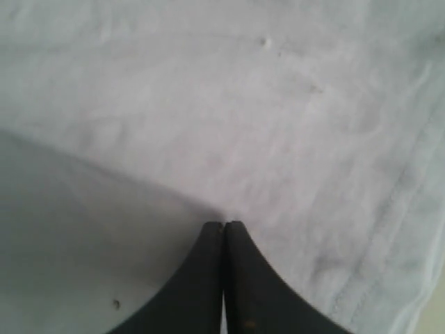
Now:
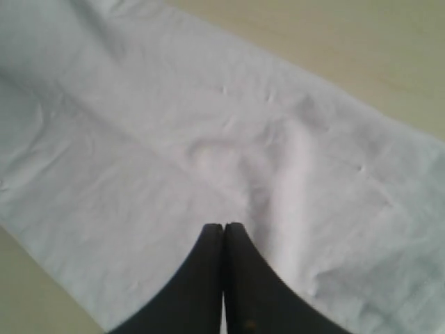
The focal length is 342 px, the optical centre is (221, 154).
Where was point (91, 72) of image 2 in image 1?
out of view
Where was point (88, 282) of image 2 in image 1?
out of view
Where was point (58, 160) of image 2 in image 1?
out of view
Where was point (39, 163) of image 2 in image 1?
out of view
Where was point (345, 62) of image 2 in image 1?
out of view
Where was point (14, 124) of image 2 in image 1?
out of view
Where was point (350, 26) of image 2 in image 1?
out of view
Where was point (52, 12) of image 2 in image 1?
out of view
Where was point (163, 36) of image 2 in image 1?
out of view
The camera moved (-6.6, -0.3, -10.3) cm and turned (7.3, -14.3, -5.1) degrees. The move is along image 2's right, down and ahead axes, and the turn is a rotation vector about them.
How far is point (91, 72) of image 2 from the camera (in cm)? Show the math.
Same point in image 1: out of view, so can't triangulate
Depth by eye ≈ 28.2 cm
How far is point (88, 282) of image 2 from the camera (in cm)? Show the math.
Same point in image 1: out of view, so can't triangulate
Depth by eye ≈ 24.4 cm
